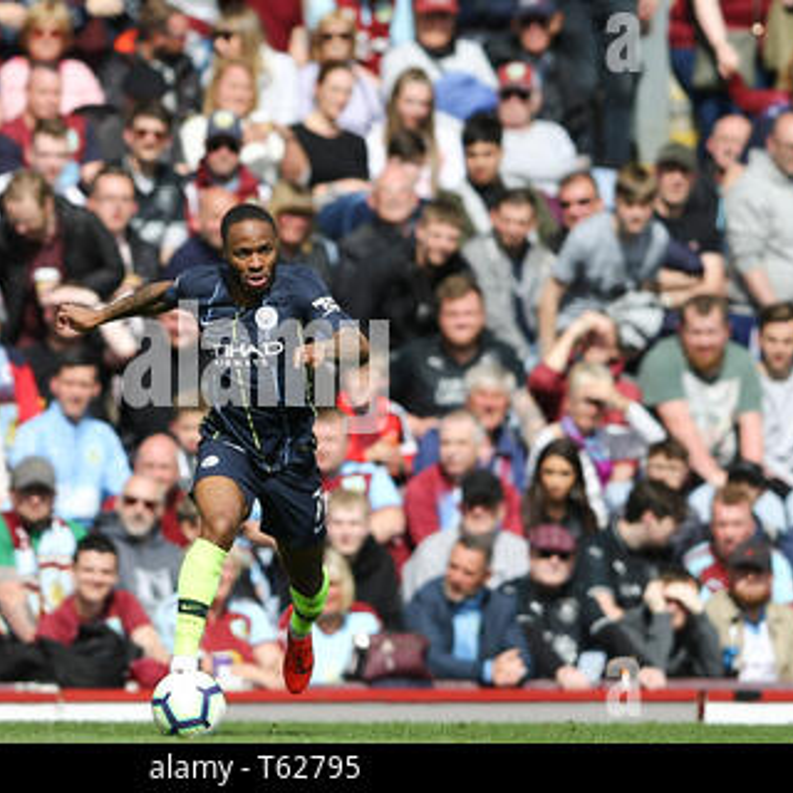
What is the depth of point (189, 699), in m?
10.531
